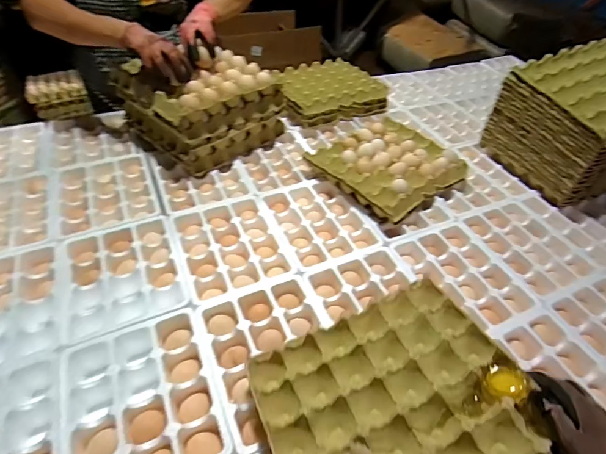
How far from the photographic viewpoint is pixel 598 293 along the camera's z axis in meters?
0.69

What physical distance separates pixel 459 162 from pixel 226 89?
0.57 m

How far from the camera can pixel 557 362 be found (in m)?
0.57

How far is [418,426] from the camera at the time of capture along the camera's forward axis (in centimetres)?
43.5

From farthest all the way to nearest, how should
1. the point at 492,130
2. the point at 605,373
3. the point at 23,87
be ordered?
the point at 23,87
the point at 492,130
the point at 605,373

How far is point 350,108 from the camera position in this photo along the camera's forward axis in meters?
1.11

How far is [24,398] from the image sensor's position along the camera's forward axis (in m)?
0.58

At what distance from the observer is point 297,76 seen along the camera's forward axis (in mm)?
1175

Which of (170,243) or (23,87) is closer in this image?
(170,243)

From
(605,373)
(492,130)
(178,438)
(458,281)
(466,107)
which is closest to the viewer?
(178,438)

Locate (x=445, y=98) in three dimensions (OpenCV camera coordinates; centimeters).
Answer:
(49.9, -44.8, 127.6)

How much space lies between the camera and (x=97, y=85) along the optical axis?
116.5 cm

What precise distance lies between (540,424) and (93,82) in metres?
1.32

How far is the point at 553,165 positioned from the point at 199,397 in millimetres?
874

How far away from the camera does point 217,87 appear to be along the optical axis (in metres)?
0.86

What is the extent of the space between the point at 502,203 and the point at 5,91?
2.57 m

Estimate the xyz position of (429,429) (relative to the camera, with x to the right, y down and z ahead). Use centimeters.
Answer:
(14.8, 23.7, 43.0)

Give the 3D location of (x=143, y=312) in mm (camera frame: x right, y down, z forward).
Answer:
(-265, 143, 669)

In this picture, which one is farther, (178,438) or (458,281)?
(458,281)

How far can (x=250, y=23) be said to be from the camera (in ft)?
6.36

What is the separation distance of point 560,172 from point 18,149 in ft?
4.22

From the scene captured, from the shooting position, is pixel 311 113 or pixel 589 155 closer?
pixel 589 155

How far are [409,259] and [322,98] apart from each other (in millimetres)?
541
